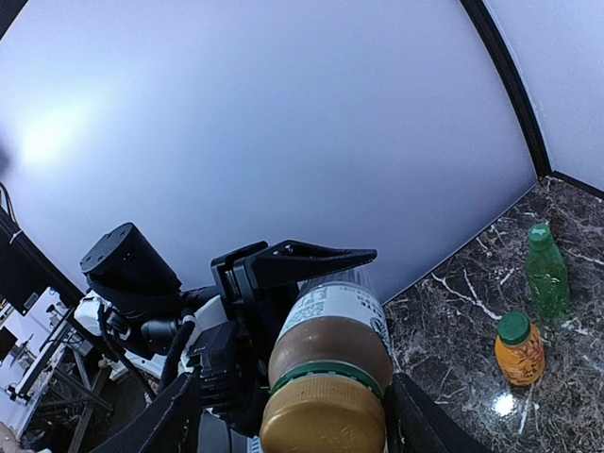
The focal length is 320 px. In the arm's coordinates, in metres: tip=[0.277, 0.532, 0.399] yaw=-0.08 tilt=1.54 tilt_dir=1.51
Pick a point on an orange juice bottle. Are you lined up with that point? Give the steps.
Orange juice bottle: pixel (519, 346)
Spot straight below the gripper: (294, 391)
Gap right in the image ≈ 0.109 m
Gap up in the image ≈ 0.136 m
Image right, in the arm's axes = (cos(yaw), sin(yaw)) = (cos(-0.08), sin(-0.08)) = (0.997, -0.080)
Image up, in the arm's axes = (-sin(yaw), cos(yaw)) = (0.080, 0.997)
Move = gap right · image right + gap up · image up = 0.109 · (0.997, -0.080) + 0.136 · (0.080, 0.997) = (0.120, 0.127) m
New position = tip + move = (0.277, 0.532) + (0.120, 0.127) = (0.397, 0.659) m
Length of the move = √(0.120² + 0.127²) = 0.175 m
Lined up (within 0.02 m)? 0.175 ≥ 0.02, so no
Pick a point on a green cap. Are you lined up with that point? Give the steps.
Green cap: pixel (514, 325)
Spot straight below the gripper: (294, 391)
Gap right in the image ≈ 0.115 m
Gap up in the image ≈ 0.153 m
Image right, in the arm's axes = (cos(yaw), sin(yaw)) = (cos(-0.08), sin(-0.08)) = (0.997, -0.080)
Image up, in the arm's axes = (-sin(yaw), cos(yaw)) = (0.080, 0.997)
Move = gap right · image right + gap up · image up = 0.115 · (0.997, -0.080) + 0.153 · (0.080, 0.997) = (0.127, 0.143) m
New position = tip + move = (0.277, 0.532) + (0.127, 0.143) = (0.404, 0.675) m
Length of the move = √(0.127² + 0.143²) = 0.191 m
Lined up (within 0.02 m)? 0.191 ≥ 0.02, so no
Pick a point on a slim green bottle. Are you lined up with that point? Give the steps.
Slim green bottle: pixel (545, 268)
Spot straight below the gripper: (294, 391)
Gap right in the image ≈ 0.193 m
Gap up in the image ≈ 0.199 m
Image right, in the arm's axes = (cos(yaw), sin(yaw)) = (cos(-0.08), sin(-0.08)) = (0.997, -0.080)
Image up, in the arm's axes = (-sin(yaw), cos(yaw)) = (0.080, 0.997)
Move = gap right · image right + gap up · image up = 0.193 · (0.997, -0.080) + 0.199 · (0.080, 0.997) = (0.208, 0.183) m
New position = tip + move = (0.277, 0.532) + (0.208, 0.183) = (0.485, 0.715) m
Length of the move = √(0.208² + 0.183²) = 0.277 m
Lined up (within 0.02 m)? 0.277 ≥ 0.02, so no
